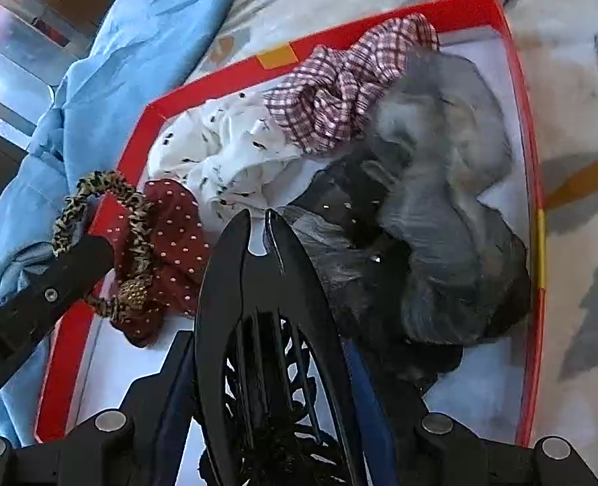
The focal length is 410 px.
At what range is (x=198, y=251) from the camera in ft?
0.62

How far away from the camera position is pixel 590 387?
0.10 m

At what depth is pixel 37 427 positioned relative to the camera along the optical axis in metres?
0.21

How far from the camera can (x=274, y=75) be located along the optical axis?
0.25 metres

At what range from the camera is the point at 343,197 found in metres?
0.13

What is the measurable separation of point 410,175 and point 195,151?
0.15 m

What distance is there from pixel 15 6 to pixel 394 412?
115.3cm

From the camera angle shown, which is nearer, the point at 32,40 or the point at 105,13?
the point at 32,40

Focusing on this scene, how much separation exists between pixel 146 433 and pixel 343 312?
0.218ft

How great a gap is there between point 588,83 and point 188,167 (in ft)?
0.67

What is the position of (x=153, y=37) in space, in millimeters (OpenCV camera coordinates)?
(-180, -261, 453)

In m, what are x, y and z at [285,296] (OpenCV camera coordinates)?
(-0.004, 0.015, 0.119)

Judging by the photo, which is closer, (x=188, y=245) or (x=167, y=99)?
(x=188, y=245)

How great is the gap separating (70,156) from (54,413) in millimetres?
244

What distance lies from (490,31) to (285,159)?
12.6 centimetres

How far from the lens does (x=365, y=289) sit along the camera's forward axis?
121mm

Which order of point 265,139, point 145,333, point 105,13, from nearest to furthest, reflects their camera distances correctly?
point 265,139
point 145,333
point 105,13

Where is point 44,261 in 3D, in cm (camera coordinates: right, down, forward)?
(-22.5, 1.8, 31.7)

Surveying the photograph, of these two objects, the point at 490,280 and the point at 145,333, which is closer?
the point at 490,280

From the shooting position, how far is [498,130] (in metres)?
0.09

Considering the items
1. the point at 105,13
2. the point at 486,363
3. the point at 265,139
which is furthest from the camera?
the point at 105,13

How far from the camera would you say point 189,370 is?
0.327 feet

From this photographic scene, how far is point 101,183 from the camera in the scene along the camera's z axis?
166mm
